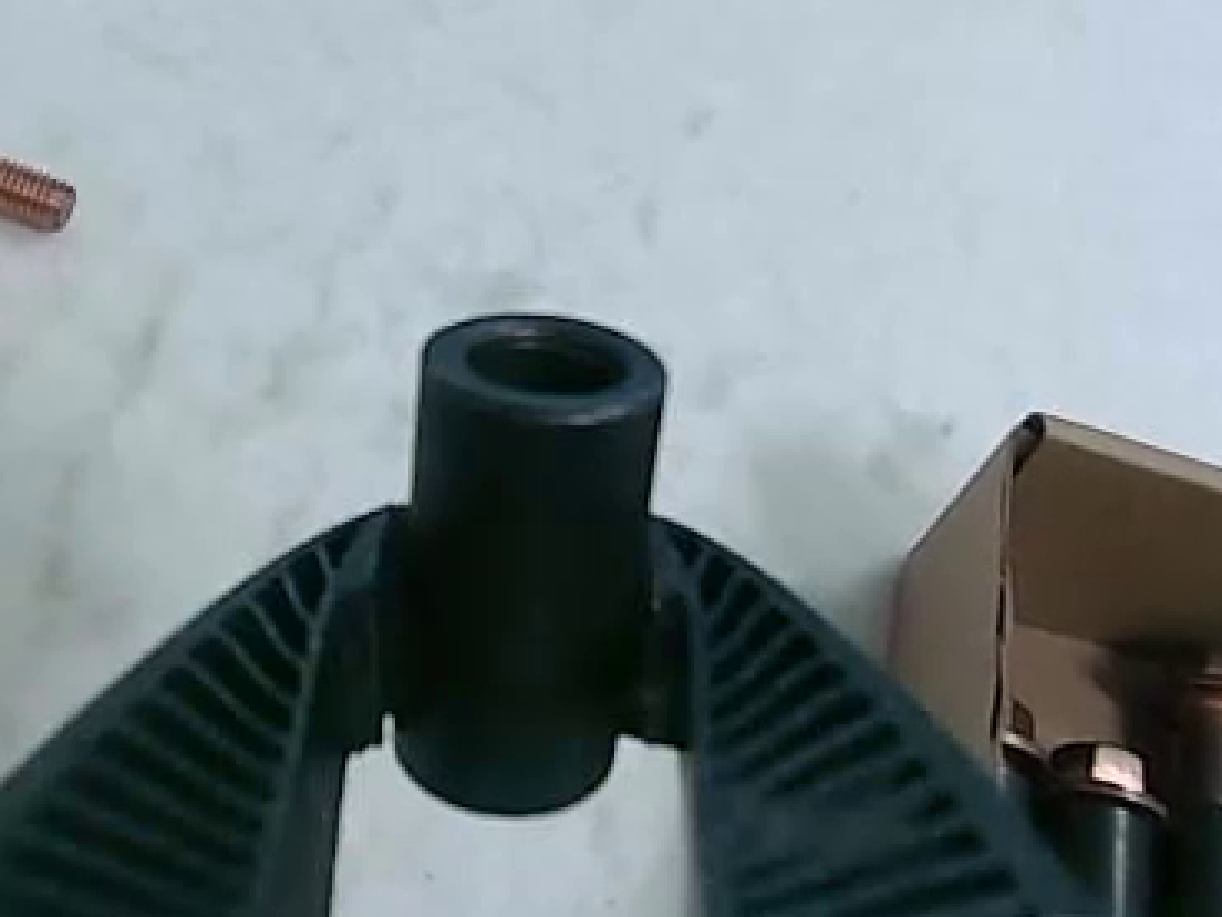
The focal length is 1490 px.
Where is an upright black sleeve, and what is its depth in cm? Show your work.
Pixel: (539, 466)
Endpoints: (511, 318), (539, 813)
Span in pixels = sqrt((539 - 511)**2 + (813 - 318)**2) = 496 px
Real span ~ 4.4 cm
Distance = focal length * real span / span in pixels = 1490 * 4.4 / 496 = 13.2 cm
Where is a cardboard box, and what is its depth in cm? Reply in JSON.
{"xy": [1220, 529], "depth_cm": 23.0}
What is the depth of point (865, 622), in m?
0.26
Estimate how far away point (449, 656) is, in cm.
12.8
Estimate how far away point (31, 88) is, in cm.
28.7
